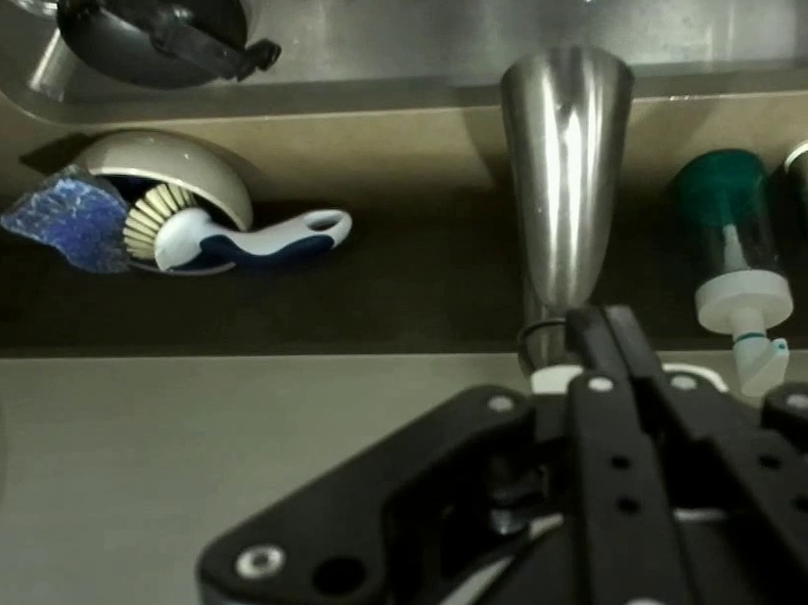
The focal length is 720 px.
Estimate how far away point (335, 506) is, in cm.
9.6
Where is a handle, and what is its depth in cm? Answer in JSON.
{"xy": [303, 237], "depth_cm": 52.4}
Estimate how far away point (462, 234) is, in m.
0.577
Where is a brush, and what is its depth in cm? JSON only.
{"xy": [173, 232], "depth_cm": 51.0}
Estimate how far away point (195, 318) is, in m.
0.582
